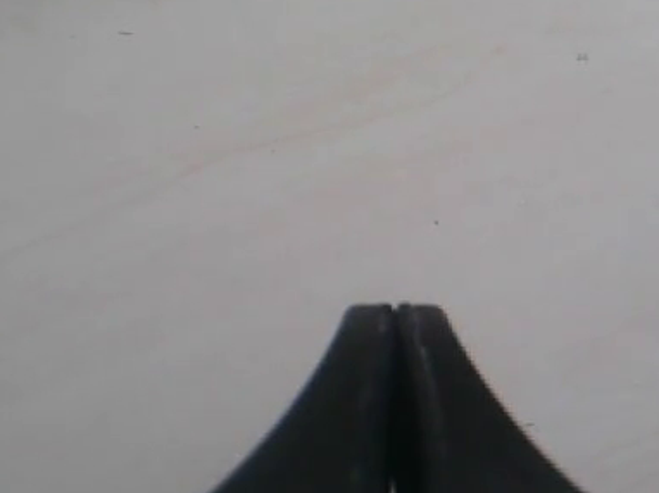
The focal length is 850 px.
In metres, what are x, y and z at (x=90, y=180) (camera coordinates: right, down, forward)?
(-0.082, -0.023, 0.300)

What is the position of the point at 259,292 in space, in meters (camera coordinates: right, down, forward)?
(-0.024, 0.016, 0.303)

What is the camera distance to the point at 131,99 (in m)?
0.302

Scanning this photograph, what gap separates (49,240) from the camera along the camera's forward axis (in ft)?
0.980

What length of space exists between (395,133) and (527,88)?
2.10 inches

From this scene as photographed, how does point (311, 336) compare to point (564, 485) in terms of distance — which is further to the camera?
point (311, 336)

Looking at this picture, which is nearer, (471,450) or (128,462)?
(471,450)

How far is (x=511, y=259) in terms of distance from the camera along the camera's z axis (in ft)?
1.014

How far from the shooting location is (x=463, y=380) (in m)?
0.095

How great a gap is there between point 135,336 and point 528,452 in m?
0.233

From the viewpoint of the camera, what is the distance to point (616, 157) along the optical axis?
313mm

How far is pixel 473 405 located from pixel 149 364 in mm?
224

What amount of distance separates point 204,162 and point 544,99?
128mm

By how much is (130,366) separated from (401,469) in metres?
0.210

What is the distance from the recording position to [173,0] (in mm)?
304

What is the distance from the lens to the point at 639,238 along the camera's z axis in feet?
1.025

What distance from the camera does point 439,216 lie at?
0.308m

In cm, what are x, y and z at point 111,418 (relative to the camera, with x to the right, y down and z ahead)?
(-7.2, 5.6, 29.9)

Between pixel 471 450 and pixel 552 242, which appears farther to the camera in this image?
pixel 552 242

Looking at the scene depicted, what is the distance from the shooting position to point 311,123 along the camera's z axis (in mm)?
306
